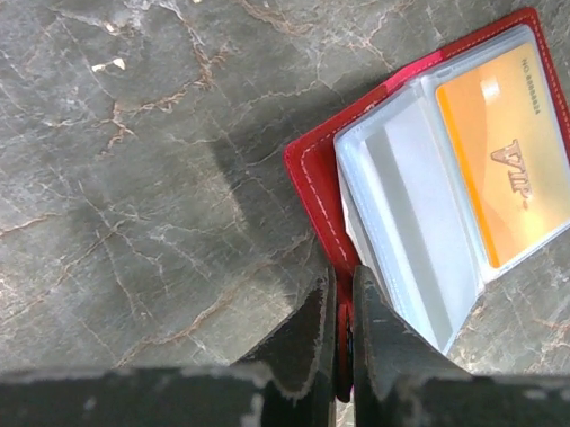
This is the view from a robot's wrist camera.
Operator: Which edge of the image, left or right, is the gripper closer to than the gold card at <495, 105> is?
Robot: left
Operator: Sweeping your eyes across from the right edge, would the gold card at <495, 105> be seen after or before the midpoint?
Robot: before
